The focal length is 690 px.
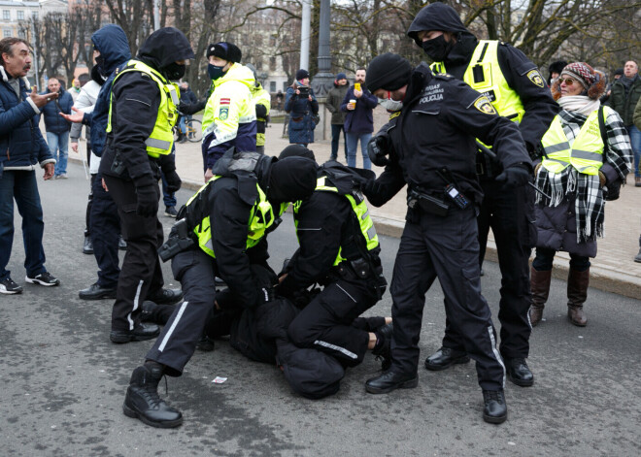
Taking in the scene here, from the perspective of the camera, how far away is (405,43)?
20.1 meters

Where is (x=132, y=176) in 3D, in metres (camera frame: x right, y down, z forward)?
(-1.17, -0.33, 4.30)

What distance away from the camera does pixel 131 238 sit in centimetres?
459

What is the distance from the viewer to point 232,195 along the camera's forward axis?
3703 millimetres

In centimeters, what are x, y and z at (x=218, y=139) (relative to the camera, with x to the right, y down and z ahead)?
(-88, -76, 593)

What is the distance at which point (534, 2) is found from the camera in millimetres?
13953

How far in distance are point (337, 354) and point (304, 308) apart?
0.36 meters

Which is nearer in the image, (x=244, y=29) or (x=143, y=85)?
(x=143, y=85)

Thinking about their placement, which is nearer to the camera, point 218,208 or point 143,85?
point 218,208

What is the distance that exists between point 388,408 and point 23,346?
2358 mm

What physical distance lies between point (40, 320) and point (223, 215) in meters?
2.02

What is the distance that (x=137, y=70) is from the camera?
4422 mm

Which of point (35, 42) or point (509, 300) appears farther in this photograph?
point (35, 42)

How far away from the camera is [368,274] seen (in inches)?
158

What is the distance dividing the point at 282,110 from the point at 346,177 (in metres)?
33.7

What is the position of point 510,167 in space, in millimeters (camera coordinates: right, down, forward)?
(890, -287, 3256)

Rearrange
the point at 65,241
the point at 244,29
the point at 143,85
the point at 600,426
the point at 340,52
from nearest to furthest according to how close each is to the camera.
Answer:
the point at 600,426
the point at 143,85
the point at 65,241
the point at 340,52
the point at 244,29

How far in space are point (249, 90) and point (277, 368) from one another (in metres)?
2.82

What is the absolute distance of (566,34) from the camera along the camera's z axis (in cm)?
1450

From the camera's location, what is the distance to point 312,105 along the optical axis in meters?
13.1

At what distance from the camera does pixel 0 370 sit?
400cm

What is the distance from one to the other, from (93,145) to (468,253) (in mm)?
3894

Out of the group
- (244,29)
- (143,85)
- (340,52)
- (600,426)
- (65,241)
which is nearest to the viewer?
(600,426)
